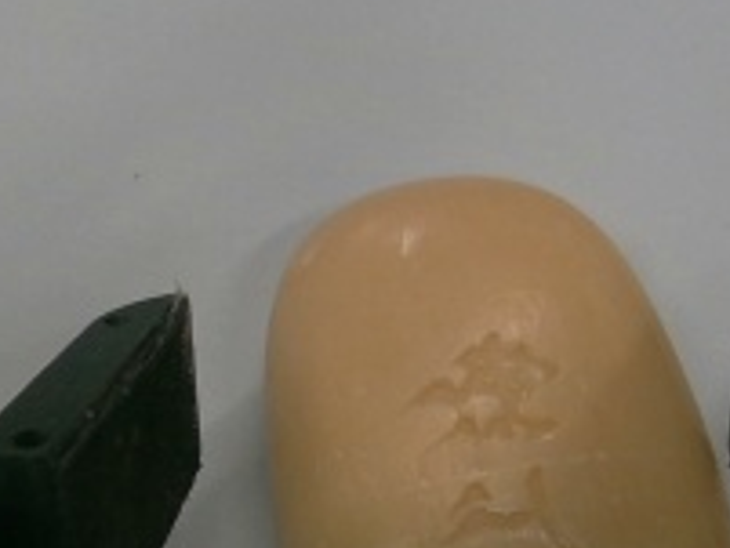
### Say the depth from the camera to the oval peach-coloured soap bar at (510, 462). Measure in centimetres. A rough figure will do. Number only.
10

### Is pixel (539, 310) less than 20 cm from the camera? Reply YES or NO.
YES

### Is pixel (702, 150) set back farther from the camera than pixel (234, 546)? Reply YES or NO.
YES

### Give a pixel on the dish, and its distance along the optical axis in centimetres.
no dish in view

